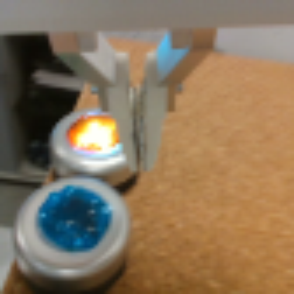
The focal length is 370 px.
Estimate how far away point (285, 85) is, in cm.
39.7
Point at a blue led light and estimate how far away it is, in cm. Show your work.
Position in the image: (71, 218)
Edge pixels: (50, 194), (97, 241)
Size in pixels = sqrt((97 - 50)^2 + (241 - 194)^2) = 66 px
Real size ≈ 4.4 cm
Depth = focal length * real size / size in pixels = 370 * 4.4 / 66 = 24.7 cm
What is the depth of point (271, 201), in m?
0.291
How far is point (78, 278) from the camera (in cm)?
21.3
